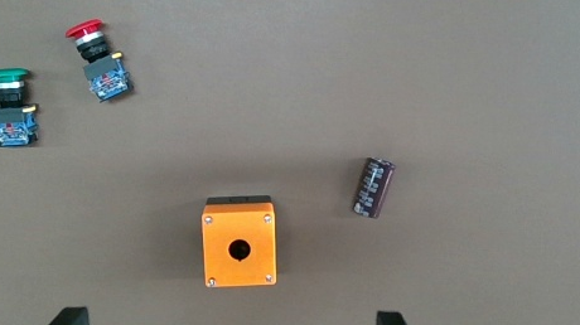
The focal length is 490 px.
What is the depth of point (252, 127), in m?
0.534
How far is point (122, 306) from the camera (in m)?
0.562
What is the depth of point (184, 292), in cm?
56.3
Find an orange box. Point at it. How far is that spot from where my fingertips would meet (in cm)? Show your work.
Where the fingertips would meet: at (237, 323), depth ≈ 16.4 cm
Orange box: at (238, 241), depth ≈ 49.9 cm
Forward = object depth - fingertip depth = 49.9 - 16.4 = 33.5 cm
Right of the fingertips ≈ -2.0 cm
Down from the fingertips ≈ 3.8 cm
Total distance = √(forward² + right² + down²) = √(33.5² + (-2.0)² + 3.8²) = 33.8 cm
